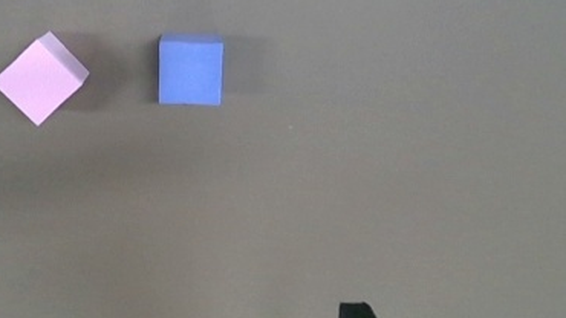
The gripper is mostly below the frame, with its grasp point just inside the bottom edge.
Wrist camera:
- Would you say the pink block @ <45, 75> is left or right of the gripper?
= left
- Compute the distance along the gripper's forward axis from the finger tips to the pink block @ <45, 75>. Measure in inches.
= 15.7
